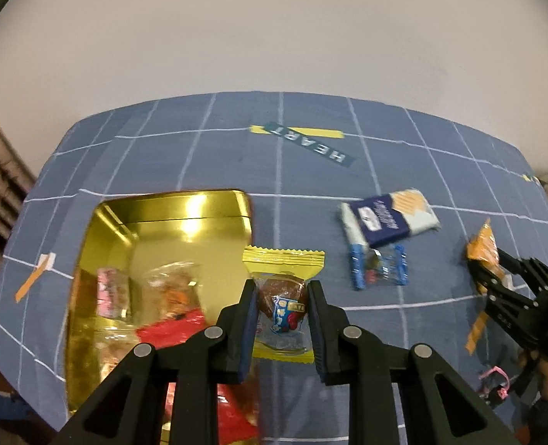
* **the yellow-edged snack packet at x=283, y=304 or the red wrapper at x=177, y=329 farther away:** red wrapper
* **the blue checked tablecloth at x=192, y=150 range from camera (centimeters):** 31.4
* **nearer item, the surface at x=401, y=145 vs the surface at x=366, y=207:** surface at x=366, y=207
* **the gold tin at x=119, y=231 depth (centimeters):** 23.9
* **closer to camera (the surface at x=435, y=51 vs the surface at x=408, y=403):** surface at x=408, y=403
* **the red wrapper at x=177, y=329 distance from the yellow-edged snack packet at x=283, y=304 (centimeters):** 10.5
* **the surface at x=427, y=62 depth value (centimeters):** 29.6
